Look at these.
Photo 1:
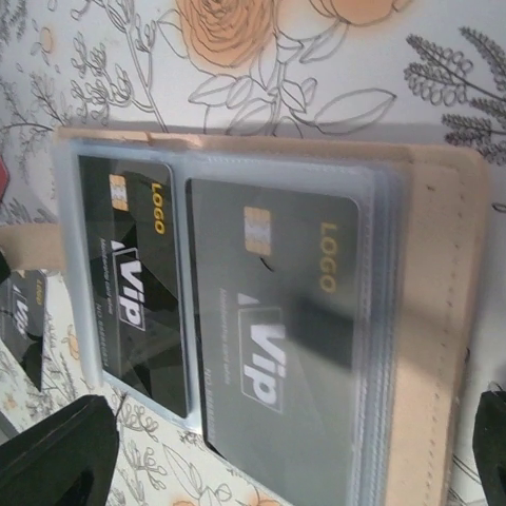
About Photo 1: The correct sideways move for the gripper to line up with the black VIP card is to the left.
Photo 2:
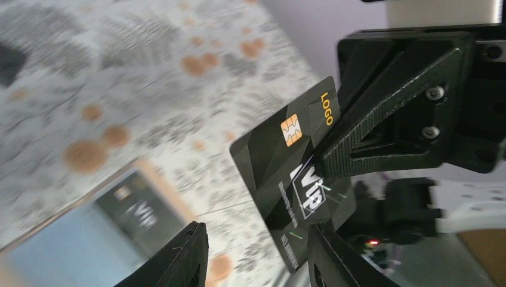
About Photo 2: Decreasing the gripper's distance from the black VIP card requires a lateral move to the left.
